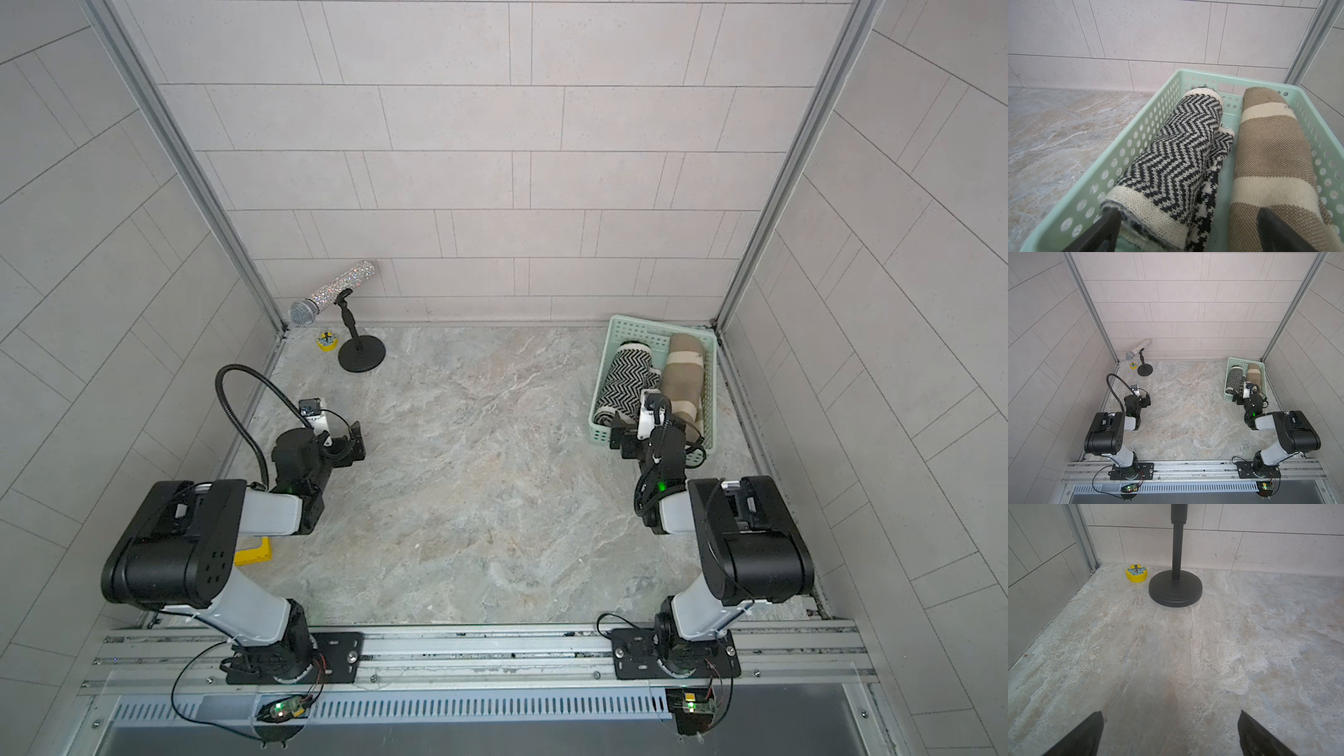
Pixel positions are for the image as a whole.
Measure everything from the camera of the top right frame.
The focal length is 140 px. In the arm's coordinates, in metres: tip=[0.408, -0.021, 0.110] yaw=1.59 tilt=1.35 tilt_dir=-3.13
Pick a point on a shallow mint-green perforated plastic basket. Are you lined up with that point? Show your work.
Shallow mint-green perforated plastic basket: pixel (1132, 139)
Going straight down, the gripper lands at: (1188, 237)
Gap right in the image ≈ -0.071 m
Gap up in the image ≈ 0.083 m
Image right, in the arm's axes = (cos(yaw), sin(yaw)) = (cos(1.59), sin(1.59)) = (-0.019, 1.000)
Image up, in the arm's axes = (-sin(yaw), cos(yaw)) = (-1.000, -0.019)
Move = gap right · image right + gap up · image up = -0.071 · (-0.019, 1.000) + 0.083 · (-1.000, -0.019) = (-0.082, -0.073) m
Target = tip + move = (0.408, -0.021) + (-0.082, -0.073) = (0.326, -0.094) m
Distance to move = √((-0.082)² + (-0.073)²) = 0.110 m
Lined up (within 0.02 m)? 0.110 ≥ 0.02, so no
